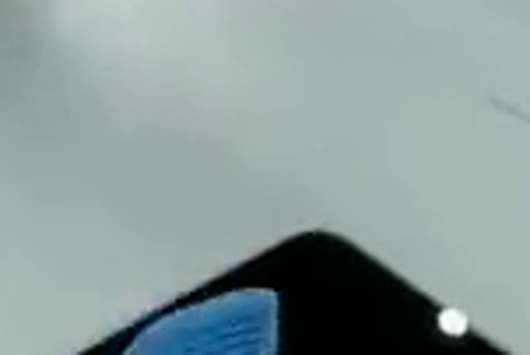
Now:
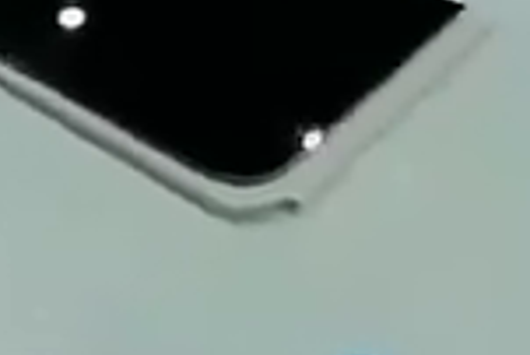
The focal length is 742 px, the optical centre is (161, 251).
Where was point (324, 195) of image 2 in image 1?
out of view
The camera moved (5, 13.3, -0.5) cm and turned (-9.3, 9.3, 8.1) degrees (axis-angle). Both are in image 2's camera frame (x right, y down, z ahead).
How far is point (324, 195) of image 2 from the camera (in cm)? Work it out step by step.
Same point in image 1: out of view, so can't triangulate
Depth by eye ~ 20.6 cm
